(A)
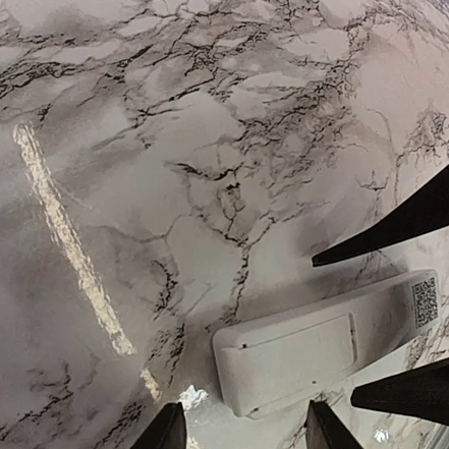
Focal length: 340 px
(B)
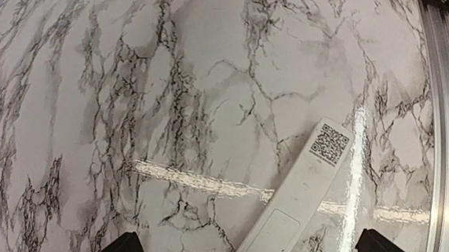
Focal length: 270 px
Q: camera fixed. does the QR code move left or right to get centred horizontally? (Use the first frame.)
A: left
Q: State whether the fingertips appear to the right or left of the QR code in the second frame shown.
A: left
